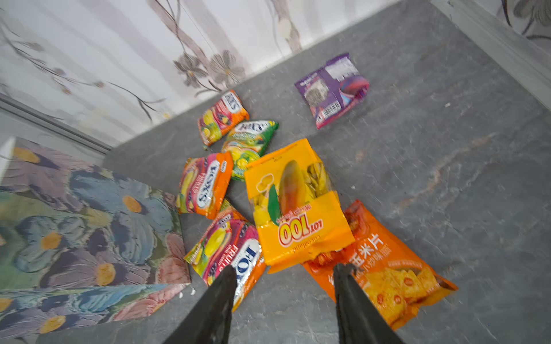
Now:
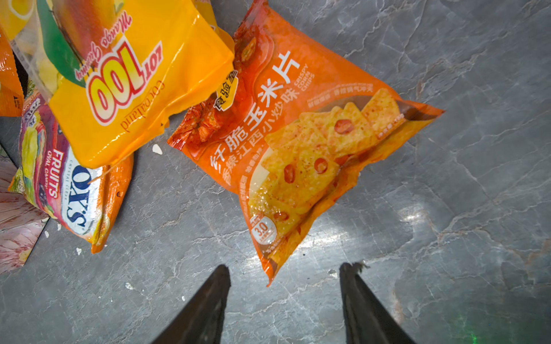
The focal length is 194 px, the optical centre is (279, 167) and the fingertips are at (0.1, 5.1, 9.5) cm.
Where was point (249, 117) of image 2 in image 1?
[352, 259]
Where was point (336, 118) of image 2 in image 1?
[404, 276]
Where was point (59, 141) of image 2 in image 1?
[238, 241]
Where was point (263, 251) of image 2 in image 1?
out of view
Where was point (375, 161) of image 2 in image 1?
[426, 305]
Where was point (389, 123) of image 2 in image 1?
[432, 286]
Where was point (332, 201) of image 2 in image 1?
[403, 322]
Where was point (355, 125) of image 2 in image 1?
[414, 283]
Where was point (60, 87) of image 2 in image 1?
[267, 223]
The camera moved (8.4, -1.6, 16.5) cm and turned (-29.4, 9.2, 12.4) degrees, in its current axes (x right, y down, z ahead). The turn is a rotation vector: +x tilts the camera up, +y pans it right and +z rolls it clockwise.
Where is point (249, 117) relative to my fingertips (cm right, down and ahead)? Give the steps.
Same point in image 1: (352, 259)
Lens distortion: small
Corrected for the turn = (352, 259) rotated by (29.4, -9.2, -12.4) degrees = (319, 140)
Shift in x = 319 - 249 = 70 px
Pixels from centre = 319 - 279 = 40 px
Depth = (focal length * move right - pixels from centre * move ahead) / shift = (194 * 8.4 - 40 * 16.5) / 70 = (1629.6 - 660) / 70 = 969.6 / 70 = 13.9 cm
Right of the camera ≈ -2.2 cm
Down from the camera ≈ -3.3 cm
Offset = (right, down, depth) - fingertips = (-2.2, -3.3, 13.9) - (0.1, 5.1, 9.5) = (-2.3, -8.4, 4.4) cm
Would closing now pinch that exact spot? no
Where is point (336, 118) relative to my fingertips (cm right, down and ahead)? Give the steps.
Same point in image 1: (404, 276)
Lens distortion: small
Corrected for the turn = (404, 276) rotated by (29.4, -9.2, -12.4) degrees = (361, 143)
Shift in x = 361 - 336 = 25 px
Pixels from centre = 361 - 279 = 82 px
Depth = (focal length * move right - pixels from centre * move ahead) / shift = (194 * 8.4 - 82 * 16.5) / 25 = (1629.6 - 1353) / 25 = 276.6 / 25 = 11.1 cm
Right of the camera ≈ 3.3 cm
Down from the camera ≈ -2.6 cm
Offset = (right, down, depth) - fingertips = (3.3, -2.6, 11.1) - (0.1, 5.1, 9.5) = (3.2, -7.7, 1.6) cm
Would closing now pinch that exact spot? no
